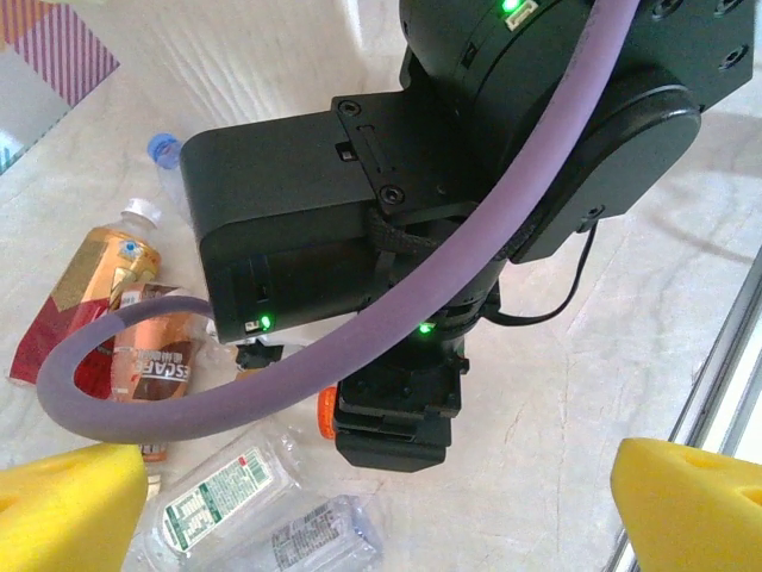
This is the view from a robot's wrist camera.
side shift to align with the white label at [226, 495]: 0.09 meters left.
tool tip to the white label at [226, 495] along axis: 0.14 meters.
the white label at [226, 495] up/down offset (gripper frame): 0.18 meters down.
